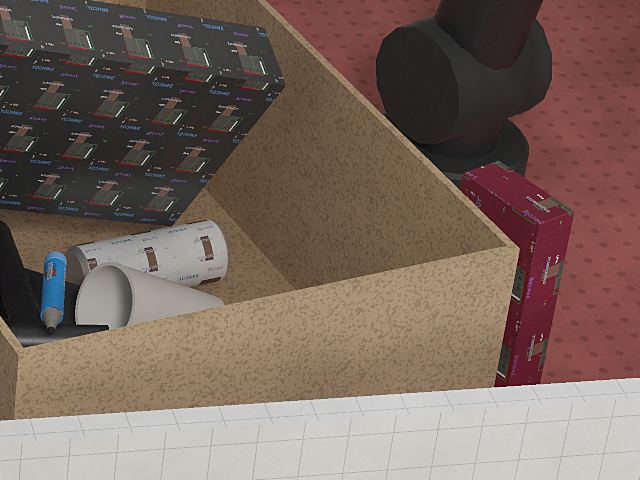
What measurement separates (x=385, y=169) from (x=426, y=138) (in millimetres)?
302

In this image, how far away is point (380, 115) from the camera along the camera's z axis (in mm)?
2126

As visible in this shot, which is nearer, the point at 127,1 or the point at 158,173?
the point at 158,173

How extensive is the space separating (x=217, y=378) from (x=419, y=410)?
35.5 centimetres

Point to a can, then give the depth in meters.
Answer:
(159, 254), 2.234 meters

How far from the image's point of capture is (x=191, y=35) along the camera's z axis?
2.130m

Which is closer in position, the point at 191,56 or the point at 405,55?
the point at 191,56

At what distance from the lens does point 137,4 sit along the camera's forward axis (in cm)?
245.1

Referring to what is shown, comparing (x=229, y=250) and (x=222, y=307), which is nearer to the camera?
(x=222, y=307)

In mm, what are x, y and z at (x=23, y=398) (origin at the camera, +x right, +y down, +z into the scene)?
(-200, 107, 1822)

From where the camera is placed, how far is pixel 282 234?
230.0 cm

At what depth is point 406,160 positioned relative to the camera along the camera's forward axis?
6.871ft

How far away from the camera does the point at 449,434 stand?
1.585 meters

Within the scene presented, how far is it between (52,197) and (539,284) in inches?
15.69

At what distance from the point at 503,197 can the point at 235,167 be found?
1.048 ft

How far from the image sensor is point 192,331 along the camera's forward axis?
186.7 cm

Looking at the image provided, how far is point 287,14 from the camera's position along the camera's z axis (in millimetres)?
2720

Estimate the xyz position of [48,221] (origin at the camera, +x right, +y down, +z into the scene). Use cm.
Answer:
(-23.5, -1.6, 234.2)
